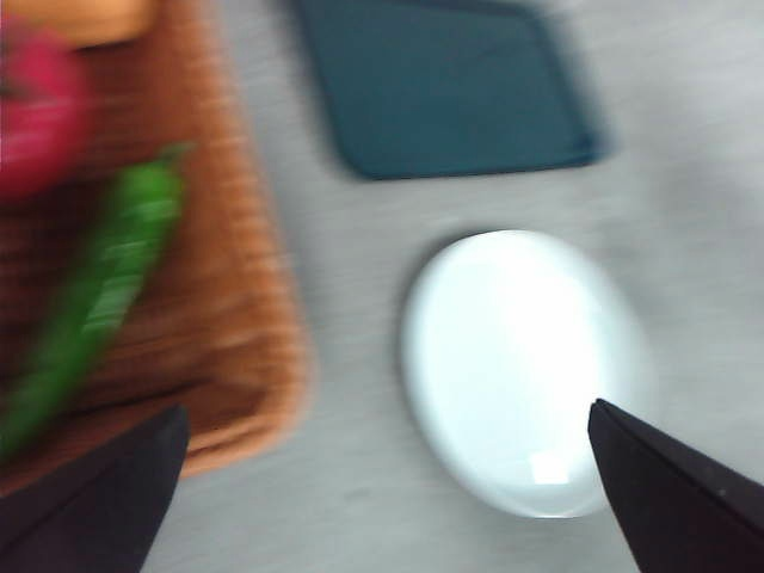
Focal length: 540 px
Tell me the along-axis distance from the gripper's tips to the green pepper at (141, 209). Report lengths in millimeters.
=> 140
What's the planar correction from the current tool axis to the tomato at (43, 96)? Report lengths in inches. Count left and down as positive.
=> [5.5, -2.6]
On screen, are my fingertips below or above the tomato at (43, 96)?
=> below
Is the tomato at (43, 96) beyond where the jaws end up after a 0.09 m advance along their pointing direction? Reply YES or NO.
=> YES
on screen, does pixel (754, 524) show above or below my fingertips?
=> below
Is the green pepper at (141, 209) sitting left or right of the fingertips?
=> left
